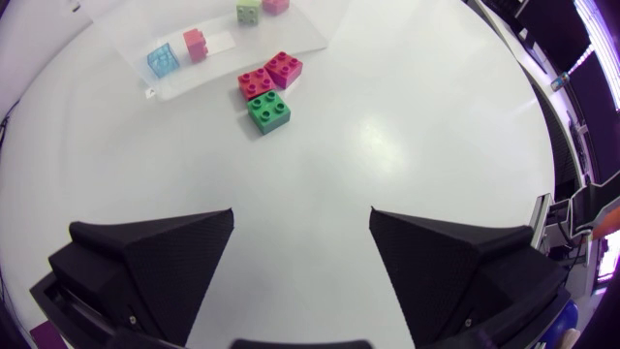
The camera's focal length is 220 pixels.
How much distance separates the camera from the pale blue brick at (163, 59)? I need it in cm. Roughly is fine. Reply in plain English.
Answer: From the viewpoint of this photo, the pale blue brick at (163, 59) is 16 cm away.
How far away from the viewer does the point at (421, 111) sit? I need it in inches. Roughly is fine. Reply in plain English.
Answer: The camera sees the point at (421, 111) at a depth of 10 in.
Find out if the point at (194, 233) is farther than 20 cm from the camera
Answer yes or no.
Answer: no
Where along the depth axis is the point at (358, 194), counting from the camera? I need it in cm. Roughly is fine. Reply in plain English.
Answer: Measured from the camera, the point at (358, 194) is 21 cm away.
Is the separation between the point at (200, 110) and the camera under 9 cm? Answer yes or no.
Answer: no
